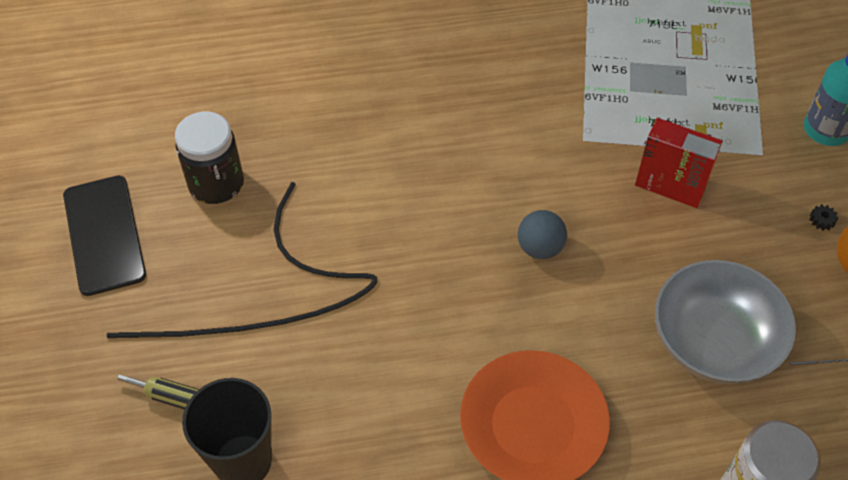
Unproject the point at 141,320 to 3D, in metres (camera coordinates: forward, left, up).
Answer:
(1.158, 0.300, -0.086)

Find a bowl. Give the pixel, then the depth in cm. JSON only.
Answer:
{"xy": [724, 322], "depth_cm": 114.9}

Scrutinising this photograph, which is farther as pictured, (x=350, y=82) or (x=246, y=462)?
(x=350, y=82)

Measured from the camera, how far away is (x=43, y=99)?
132.9 cm

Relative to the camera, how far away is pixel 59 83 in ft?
4.405

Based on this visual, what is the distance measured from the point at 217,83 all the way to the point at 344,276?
1.078 feet

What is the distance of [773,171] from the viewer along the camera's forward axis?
1264 mm

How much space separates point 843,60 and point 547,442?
1.792 ft

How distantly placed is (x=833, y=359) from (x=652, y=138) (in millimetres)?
297

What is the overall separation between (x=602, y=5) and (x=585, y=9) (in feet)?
0.077

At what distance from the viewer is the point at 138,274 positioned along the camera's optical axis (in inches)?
46.45

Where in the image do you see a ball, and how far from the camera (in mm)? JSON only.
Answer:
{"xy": [542, 234], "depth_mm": 1157}

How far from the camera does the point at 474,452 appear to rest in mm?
1051

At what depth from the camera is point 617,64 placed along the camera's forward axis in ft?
4.449

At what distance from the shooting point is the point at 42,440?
3.553 ft

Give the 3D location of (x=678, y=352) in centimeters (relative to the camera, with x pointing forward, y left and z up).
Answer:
(112.1, -26.2, -11.6)

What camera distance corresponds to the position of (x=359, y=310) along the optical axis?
3.817 feet

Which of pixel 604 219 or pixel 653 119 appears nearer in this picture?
pixel 604 219

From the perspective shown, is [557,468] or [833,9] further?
[833,9]
